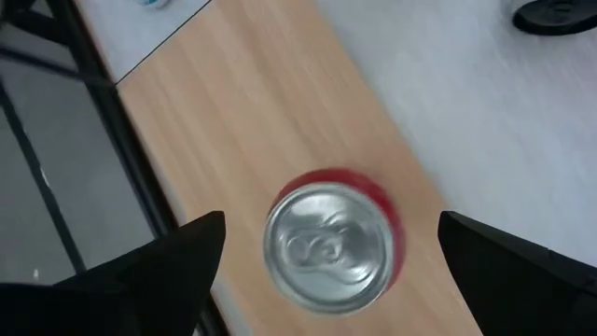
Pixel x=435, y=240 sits 23 cm from the camera.
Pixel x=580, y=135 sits 24 cm from the camera.
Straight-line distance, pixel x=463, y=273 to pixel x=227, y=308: 28 cm.
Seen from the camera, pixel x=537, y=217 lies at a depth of 24 cm.
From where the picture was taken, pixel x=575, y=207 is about 24 cm away.
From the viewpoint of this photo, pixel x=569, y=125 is 24 cm away.
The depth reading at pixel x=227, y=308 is 32 cm.
